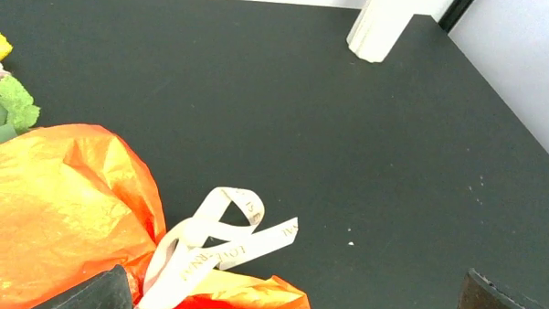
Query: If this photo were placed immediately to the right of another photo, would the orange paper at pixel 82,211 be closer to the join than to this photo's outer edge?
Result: Yes
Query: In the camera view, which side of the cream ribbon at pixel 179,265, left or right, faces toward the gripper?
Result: Right
